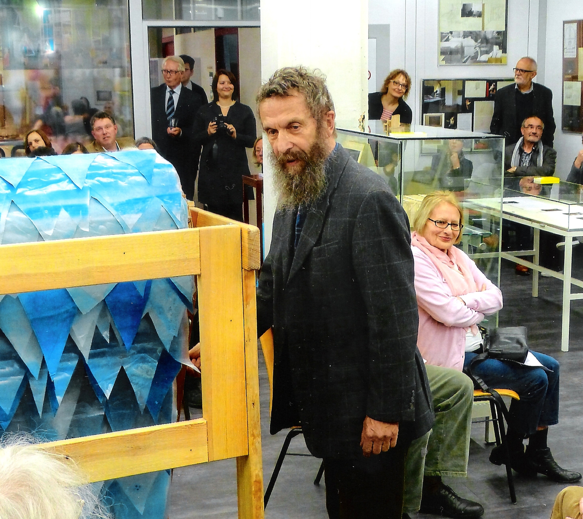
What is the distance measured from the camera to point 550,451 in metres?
3.00

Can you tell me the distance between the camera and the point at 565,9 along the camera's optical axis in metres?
7.52

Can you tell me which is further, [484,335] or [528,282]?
[528,282]

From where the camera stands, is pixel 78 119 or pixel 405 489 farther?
pixel 78 119

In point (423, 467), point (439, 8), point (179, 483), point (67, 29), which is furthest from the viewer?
point (439, 8)

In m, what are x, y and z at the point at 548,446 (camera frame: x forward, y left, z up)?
(3.29, -1.13, -0.82)

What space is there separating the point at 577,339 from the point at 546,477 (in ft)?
6.56

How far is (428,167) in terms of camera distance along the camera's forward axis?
3.42 m

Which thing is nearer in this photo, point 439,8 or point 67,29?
point 67,29

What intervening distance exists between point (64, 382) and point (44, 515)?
342 mm

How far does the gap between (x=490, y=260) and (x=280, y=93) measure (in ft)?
7.19

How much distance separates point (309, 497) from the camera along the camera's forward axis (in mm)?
2898

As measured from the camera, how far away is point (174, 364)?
1.27 meters

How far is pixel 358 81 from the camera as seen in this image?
4199mm

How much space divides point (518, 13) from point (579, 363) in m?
4.74

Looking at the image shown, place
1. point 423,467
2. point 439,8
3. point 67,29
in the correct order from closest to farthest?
point 423,467 < point 67,29 < point 439,8

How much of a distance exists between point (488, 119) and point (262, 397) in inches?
203

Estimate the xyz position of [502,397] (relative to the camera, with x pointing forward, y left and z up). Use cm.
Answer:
(360, -102, -67)

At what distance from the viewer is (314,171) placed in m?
1.74

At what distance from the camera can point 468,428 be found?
2.61 meters

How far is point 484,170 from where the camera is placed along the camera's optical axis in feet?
11.6

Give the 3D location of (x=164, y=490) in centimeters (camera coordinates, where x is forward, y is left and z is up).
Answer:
(132, 22, -41)

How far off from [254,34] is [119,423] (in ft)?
19.0
